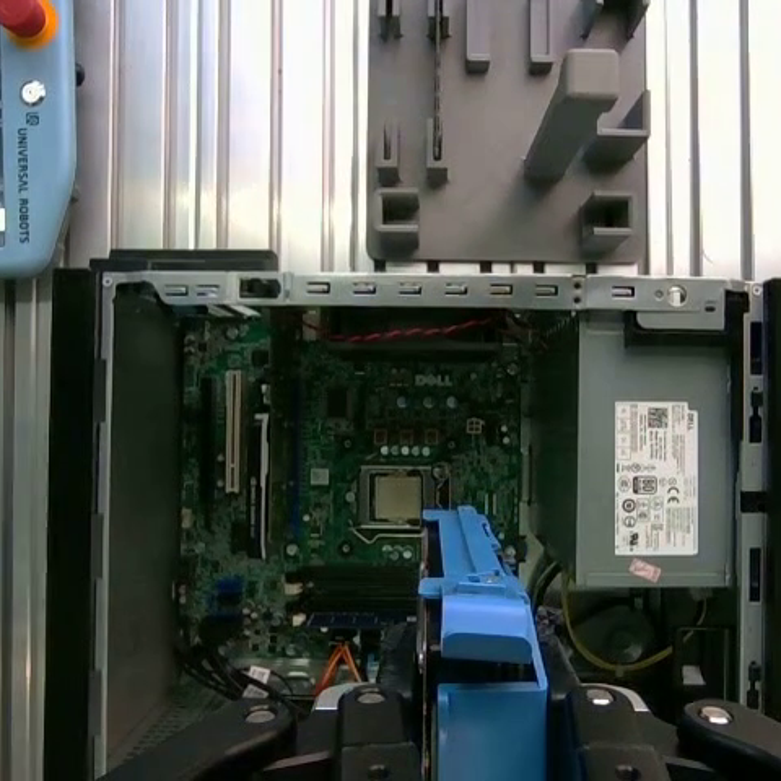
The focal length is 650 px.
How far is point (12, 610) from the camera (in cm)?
47.4
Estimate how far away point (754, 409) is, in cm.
31.6
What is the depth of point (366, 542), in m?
0.458
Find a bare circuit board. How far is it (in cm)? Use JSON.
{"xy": [322, 443], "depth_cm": 46.3}
